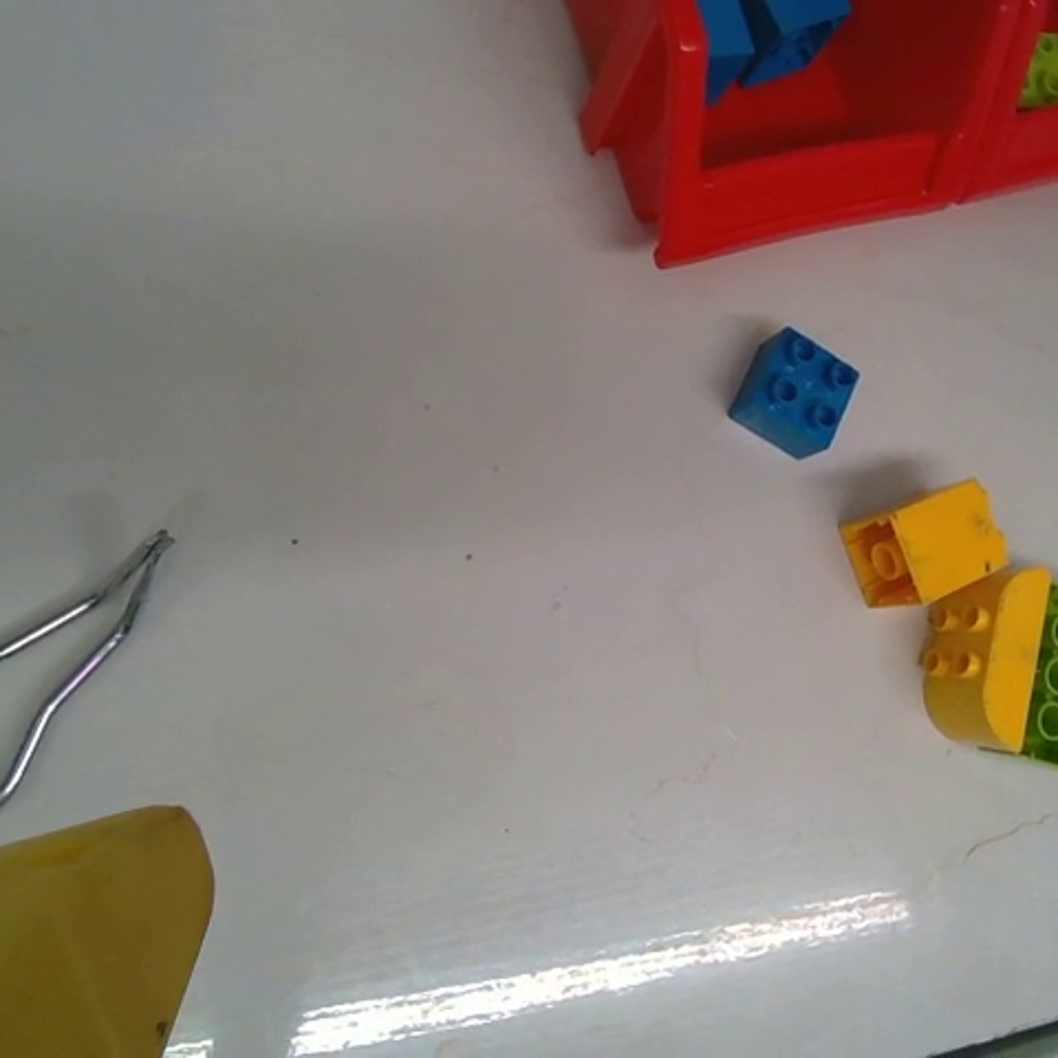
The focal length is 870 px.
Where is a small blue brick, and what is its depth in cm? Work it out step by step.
Location: (796, 386)
Opposite edges: (768, 438), (823, 351)
Apparent size = sqrt((823 - 768)**2 + (438 - 351)**2) = 103 px
True size ~ 3.4 cm
Distance = focal length * true size / apparent size = 870 * 3.4 / 103 = 28.7 cm
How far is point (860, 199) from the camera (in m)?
0.286
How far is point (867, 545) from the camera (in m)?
0.301
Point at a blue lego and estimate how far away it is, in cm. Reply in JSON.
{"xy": [792, 31], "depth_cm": 29.0}
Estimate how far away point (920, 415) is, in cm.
32.4
